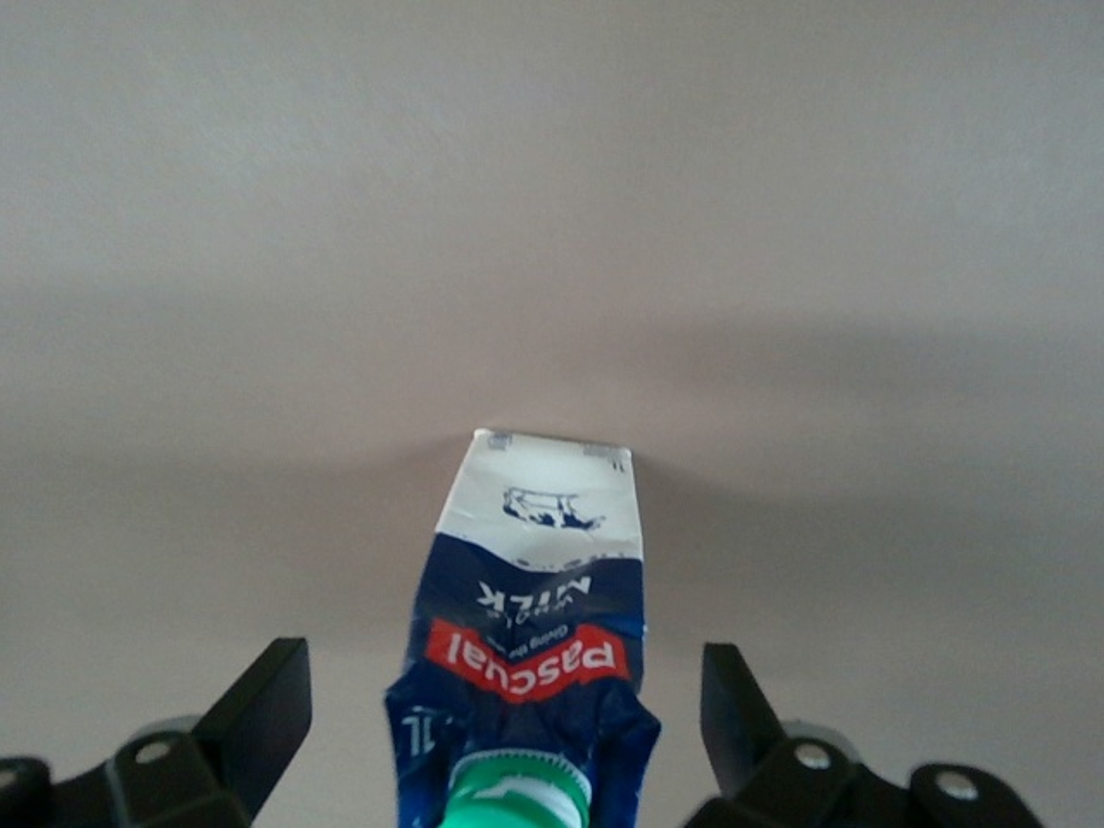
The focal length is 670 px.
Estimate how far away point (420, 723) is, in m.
0.15
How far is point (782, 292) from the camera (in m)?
0.29
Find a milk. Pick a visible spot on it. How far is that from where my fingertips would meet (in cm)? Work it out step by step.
Where the fingertips would meet: pixel (512, 659), depth ≈ 16.4 cm
Milk: pixel (540, 649), depth ≈ 17.2 cm
Forward = object depth − fingertip depth = 17.2 − 16.4 = 0.8 cm
Right of the fingertips ≈ 0.7 cm
Down from the fingertips ≈ 0.0 cm
Straight-line distance = √(forward² + right² + down²) = √(0.8² + 0.7² + 0.0²) = 1.1 cm
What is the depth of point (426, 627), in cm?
17.4
